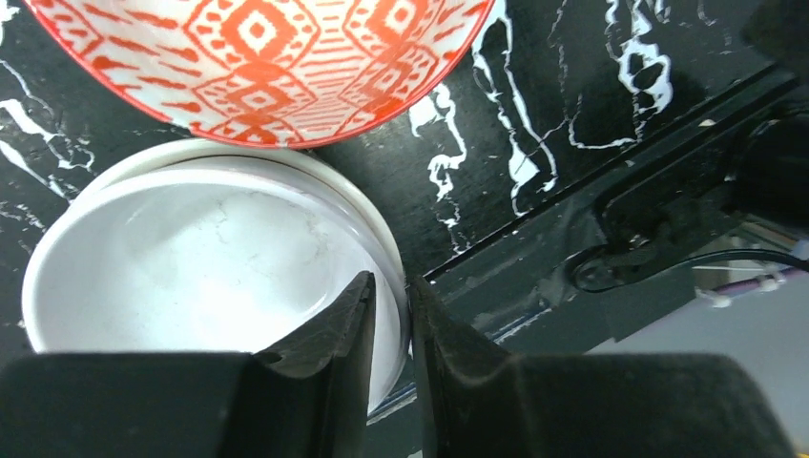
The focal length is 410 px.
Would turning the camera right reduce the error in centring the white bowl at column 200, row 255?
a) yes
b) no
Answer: b) no
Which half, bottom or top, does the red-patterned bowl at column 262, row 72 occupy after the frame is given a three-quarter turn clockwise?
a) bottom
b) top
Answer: a) bottom
